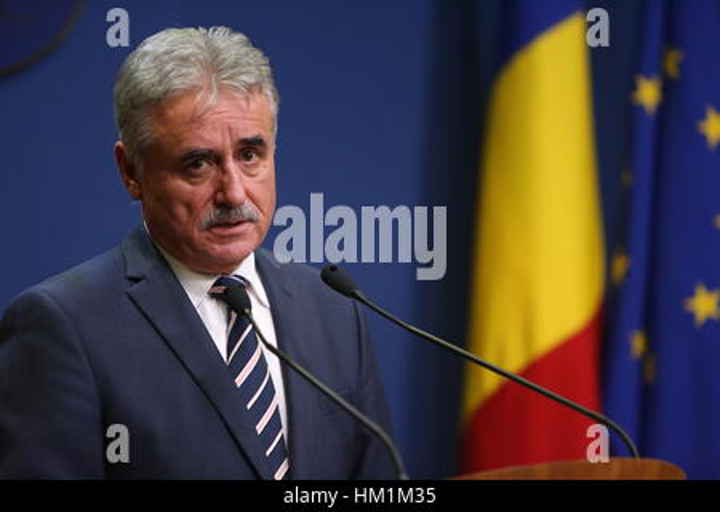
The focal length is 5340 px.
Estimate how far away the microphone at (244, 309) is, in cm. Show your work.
Edge pixels: (222, 286), (408, 475)
True span across the line of sight ≈ 27.0 cm
Apparent span = √((408 − 222)² + (475 − 286)²) = 265 px
Depth = focal length × true span / apparent span = 5340 × 27.0 / 265 = 544.1 cm
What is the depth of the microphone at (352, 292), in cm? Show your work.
Edge pixels: (321, 269), (635, 446)
True span across the line of sight ≈ 37.5 cm
Apparent span = √((635 − 321)² + (446 − 269)²) = 360 px
Depth = focal length × true span / apparent span = 5340 × 37.5 / 360 = 556.2 cm
